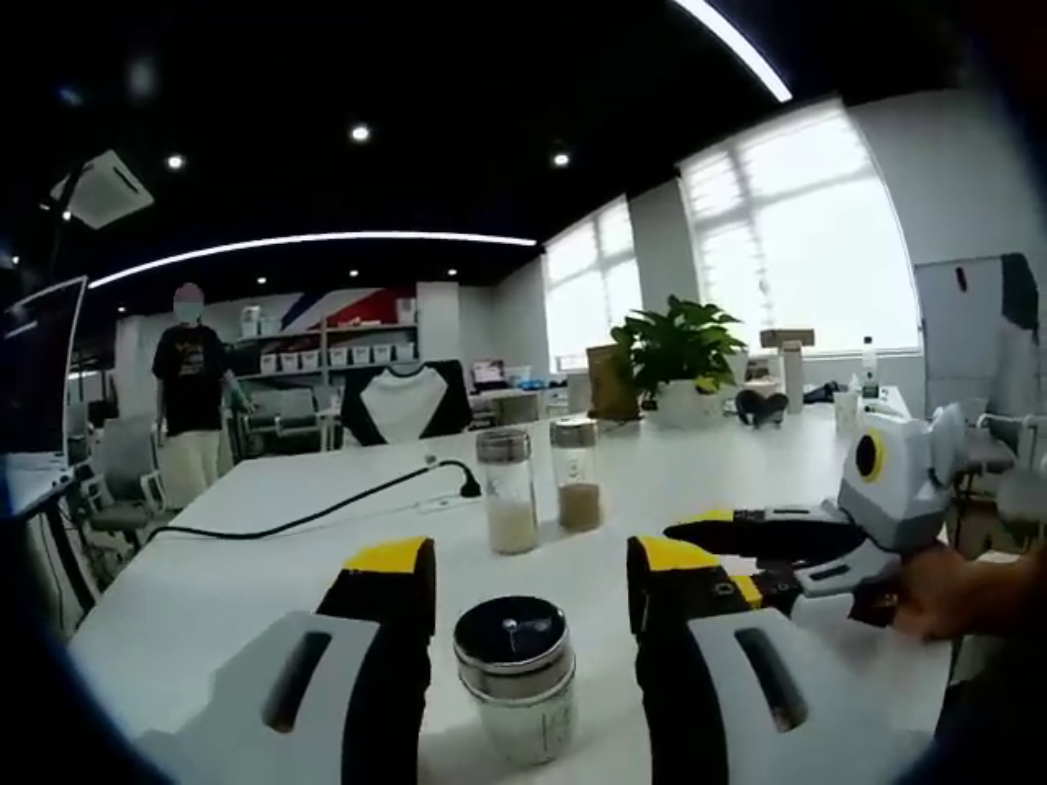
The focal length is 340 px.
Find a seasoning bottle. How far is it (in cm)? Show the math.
Position in the image: (503, 450)
Endpoints: (484, 494), (533, 487)
Apparent size = sqrt((533 - 484)^2 + (494 - 487)^2) = 49 px
Actual size: about 4.8 cm
Depth = focal length * actual size / apparent size = 340 * 4.8 / 49 = 33.3 cm
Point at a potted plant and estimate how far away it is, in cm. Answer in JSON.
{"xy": [678, 350], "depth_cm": 87.5}
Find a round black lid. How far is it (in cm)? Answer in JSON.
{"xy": [503, 630], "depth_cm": 10.2}
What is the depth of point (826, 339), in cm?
159.8
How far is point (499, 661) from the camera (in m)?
0.086
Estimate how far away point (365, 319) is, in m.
4.665
